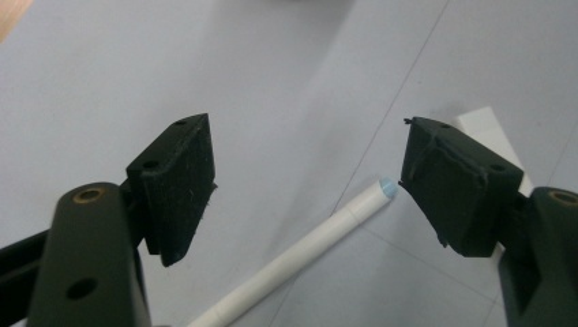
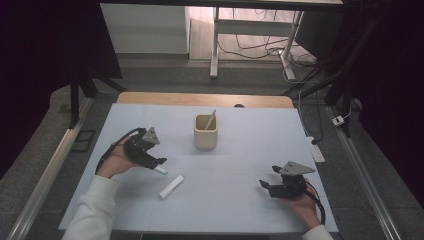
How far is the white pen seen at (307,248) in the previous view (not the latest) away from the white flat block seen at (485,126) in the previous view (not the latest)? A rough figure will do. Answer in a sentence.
From the white pen seen at (307,248) in the previous view (not the latest) to the white flat block seen at (485,126) in the previous view (not the latest) it is 11 centimetres.

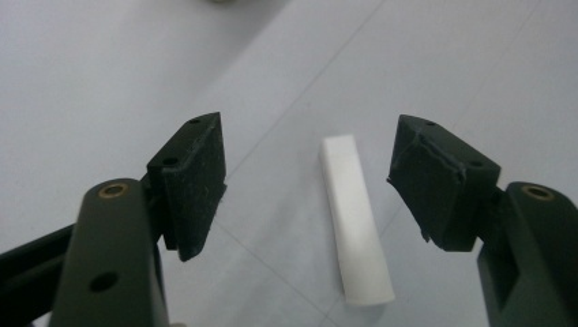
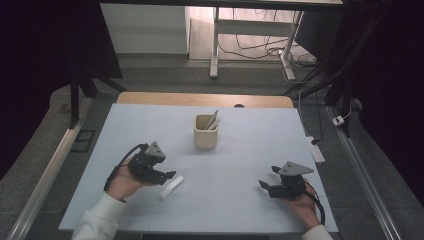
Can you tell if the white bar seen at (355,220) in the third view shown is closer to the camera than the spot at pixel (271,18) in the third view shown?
Yes.

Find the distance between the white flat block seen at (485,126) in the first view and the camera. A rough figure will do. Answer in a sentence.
The white flat block seen at (485,126) in the first view appears at a camera distance of 15 centimetres.

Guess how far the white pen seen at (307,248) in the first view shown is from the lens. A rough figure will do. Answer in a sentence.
The depth at the white pen seen at (307,248) in the first view shown is 16 centimetres.

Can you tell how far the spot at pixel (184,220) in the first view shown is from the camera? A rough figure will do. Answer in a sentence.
The spot at pixel (184,220) in the first view shown lies at roughly 9 centimetres from the camera.

